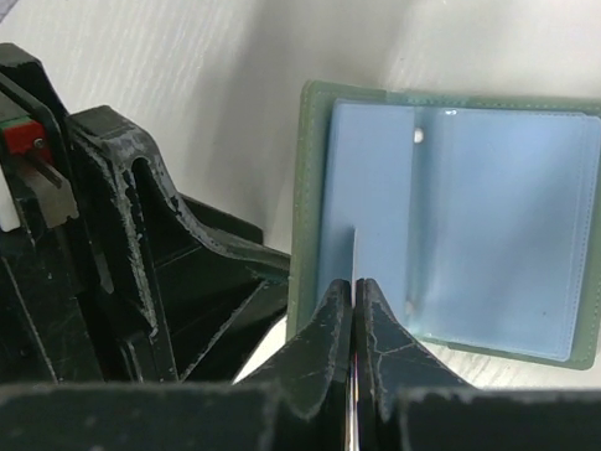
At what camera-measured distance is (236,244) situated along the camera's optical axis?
0.534ft

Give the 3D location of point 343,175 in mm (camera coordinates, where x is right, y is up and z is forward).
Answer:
(14, 15, 164)

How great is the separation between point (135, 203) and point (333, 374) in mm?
62

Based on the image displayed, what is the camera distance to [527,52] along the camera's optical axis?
0.191m

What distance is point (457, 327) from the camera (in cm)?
19.2

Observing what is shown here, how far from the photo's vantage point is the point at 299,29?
21.8 cm

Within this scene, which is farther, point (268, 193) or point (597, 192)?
point (268, 193)

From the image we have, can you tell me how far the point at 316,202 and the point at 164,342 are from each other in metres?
0.058

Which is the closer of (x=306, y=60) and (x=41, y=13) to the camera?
(x=306, y=60)

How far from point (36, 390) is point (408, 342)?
0.233 feet

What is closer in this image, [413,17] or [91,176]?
[91,176]

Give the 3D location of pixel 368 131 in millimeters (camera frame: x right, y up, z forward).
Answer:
(22, 30, 168)

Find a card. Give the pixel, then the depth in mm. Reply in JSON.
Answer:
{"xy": [355, 253], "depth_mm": 172}

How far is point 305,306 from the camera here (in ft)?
0.569

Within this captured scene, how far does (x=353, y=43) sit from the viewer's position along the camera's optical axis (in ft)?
0.695

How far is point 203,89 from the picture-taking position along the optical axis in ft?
0.777

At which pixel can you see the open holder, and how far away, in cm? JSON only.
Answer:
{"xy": [493, 239], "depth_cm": 18.3}

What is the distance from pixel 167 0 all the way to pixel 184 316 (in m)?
0.143

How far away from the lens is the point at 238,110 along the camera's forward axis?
23.4 cm
